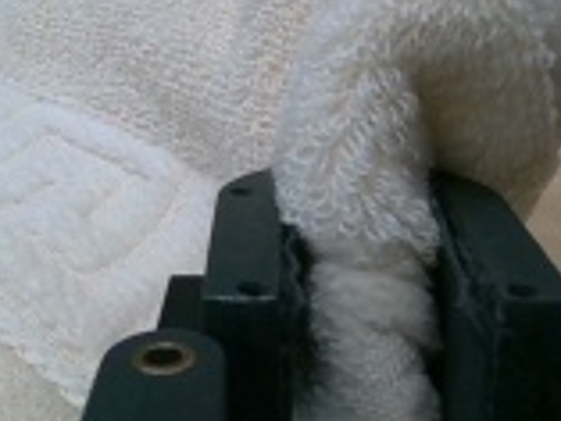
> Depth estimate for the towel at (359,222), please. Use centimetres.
It's about 8.6 cm away.
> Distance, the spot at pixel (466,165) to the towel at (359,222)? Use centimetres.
2.0 cm or so.
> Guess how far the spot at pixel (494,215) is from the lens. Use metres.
About 0.089 m.
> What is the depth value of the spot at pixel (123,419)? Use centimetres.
Its depth is about 6.1 cm.
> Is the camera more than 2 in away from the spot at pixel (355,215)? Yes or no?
Yes.
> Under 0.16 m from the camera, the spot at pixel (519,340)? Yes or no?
Yes.
